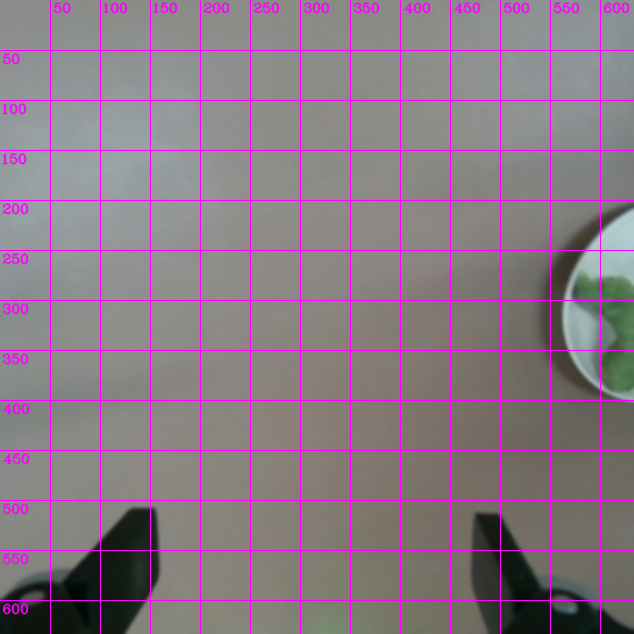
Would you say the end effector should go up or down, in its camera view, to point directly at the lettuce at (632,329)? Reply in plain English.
In the picture, up.

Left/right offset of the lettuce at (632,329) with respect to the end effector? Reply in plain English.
My estimate is 271 mm right.

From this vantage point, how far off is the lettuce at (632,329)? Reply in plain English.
It's roughly 491 mm from the lens.

